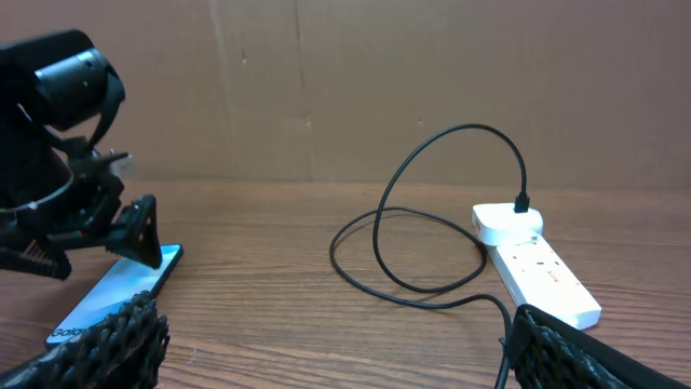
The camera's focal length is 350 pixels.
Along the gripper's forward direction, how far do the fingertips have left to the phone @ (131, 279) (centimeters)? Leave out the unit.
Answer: 24.8
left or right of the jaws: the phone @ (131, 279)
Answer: left
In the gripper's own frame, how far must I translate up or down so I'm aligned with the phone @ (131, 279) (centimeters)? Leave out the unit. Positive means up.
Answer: -18.4
